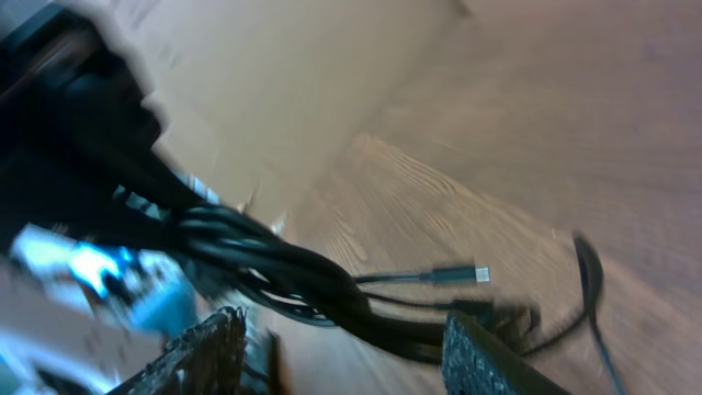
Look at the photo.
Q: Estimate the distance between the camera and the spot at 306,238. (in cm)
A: Estimated at 75.3 centimetres.
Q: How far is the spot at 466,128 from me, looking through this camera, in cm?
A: The depth is 53.5 centimetres.
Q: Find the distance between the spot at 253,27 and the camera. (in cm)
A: 80.3 centimetres.
